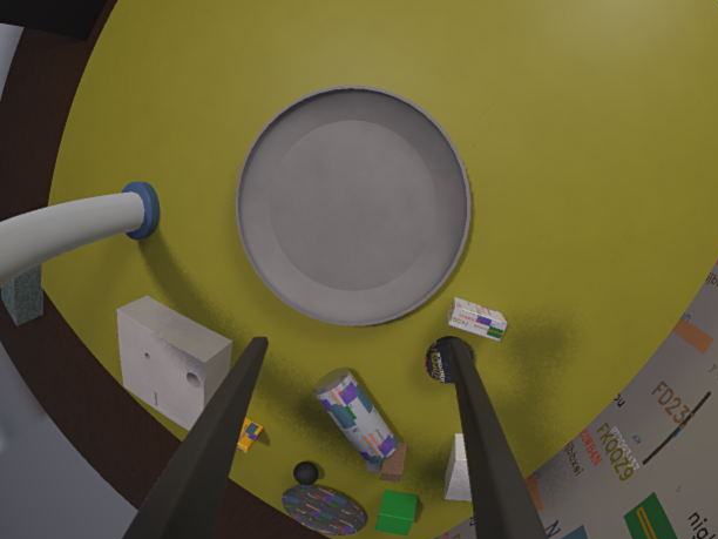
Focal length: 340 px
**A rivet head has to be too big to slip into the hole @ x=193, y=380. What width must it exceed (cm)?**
2.5

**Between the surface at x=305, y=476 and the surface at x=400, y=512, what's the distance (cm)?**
15.9

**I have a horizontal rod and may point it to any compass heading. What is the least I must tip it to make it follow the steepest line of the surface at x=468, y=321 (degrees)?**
0

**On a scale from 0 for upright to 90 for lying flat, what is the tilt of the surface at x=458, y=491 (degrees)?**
90

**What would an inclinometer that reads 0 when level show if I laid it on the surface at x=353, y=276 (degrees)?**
0

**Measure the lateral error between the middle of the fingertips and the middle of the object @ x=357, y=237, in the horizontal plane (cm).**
8.1

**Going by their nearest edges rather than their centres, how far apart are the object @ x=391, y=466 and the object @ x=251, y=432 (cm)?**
20.3

